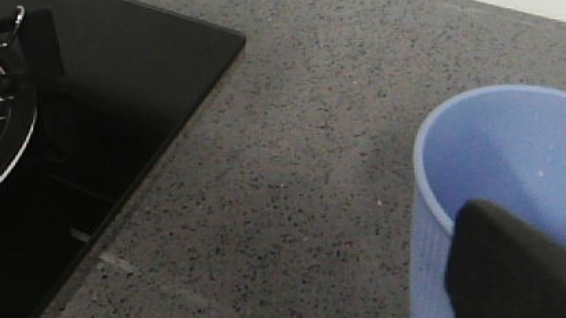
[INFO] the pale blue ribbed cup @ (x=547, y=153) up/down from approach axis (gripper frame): 0.046 m down
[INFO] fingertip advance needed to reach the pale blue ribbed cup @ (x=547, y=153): 0.123 m
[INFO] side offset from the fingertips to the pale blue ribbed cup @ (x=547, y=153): 0.120 m to the right
